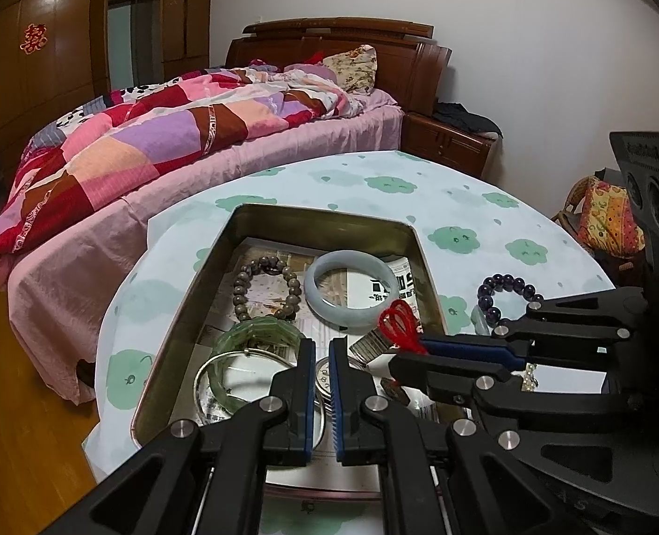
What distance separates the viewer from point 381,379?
0.157 m

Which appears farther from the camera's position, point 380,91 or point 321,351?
point 380,91

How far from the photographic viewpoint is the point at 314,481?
0.115 m

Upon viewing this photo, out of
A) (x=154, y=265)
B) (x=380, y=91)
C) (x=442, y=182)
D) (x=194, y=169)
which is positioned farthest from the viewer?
(x=380, y=91)

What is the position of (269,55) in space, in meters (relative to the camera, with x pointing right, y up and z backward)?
(-0.466, 1.734, -1.846)

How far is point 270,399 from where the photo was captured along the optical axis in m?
0.077

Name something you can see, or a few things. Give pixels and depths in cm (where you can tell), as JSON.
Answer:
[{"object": "pale jade bangle", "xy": [343, 319]}, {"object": "green bangle", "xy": [259, 329]}, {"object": "brown bead bracelet", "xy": [240, 287]}, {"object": "thin silver bangle", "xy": [221, 362]}, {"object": "bed", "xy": [175, 137], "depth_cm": 66.5}, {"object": "open metal tin", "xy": [268, 212], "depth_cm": 23.1}]

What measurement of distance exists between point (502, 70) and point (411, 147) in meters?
0.840

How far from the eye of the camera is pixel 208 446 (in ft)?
0.197

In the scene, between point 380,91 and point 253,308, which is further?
point 380,91

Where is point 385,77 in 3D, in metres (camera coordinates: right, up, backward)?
(0.358, 1.175, -1.473)

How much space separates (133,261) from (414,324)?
71.9 centimetres

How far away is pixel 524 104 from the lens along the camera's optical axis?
4.086 ft

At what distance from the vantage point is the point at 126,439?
0.111 metres

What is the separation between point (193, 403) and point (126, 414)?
46 mm

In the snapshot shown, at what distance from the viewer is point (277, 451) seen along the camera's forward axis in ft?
0.207

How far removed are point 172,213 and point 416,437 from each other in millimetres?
318

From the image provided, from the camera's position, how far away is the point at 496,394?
0.263ft
